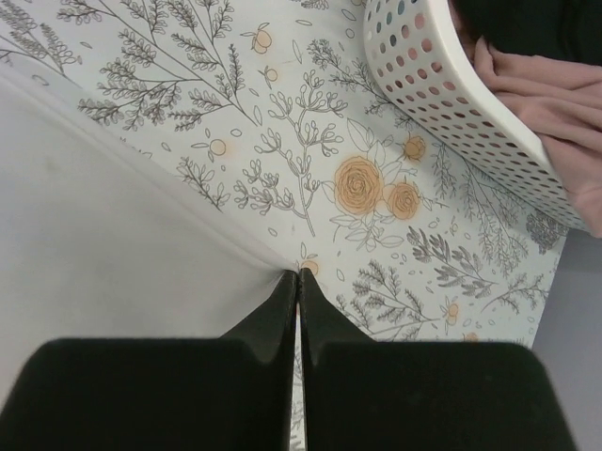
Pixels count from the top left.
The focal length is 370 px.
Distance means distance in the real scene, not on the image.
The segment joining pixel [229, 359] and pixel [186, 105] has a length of 0.191 metres.
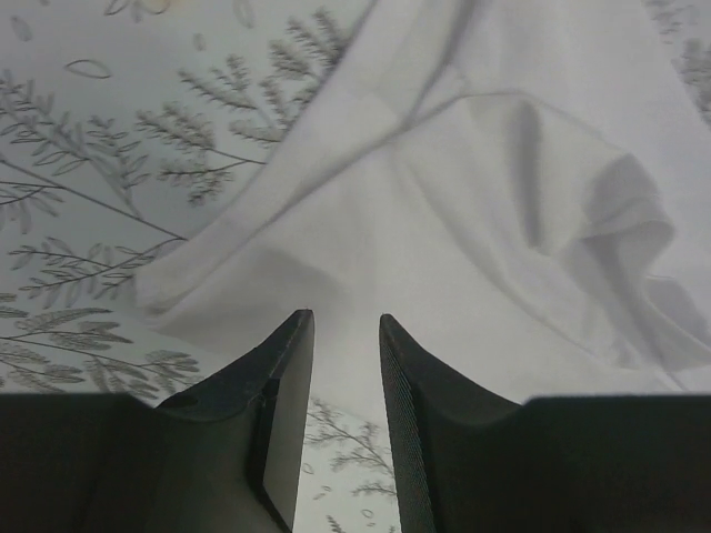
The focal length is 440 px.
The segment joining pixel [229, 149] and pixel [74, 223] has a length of 0.056 metres.
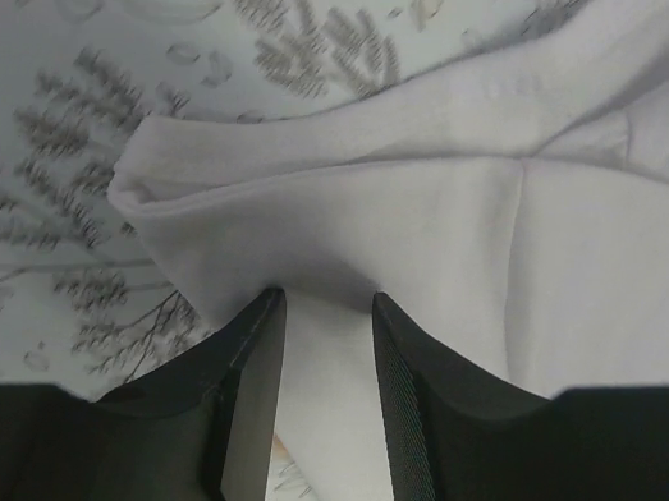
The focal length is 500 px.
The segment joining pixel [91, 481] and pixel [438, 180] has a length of 0.125 metres.
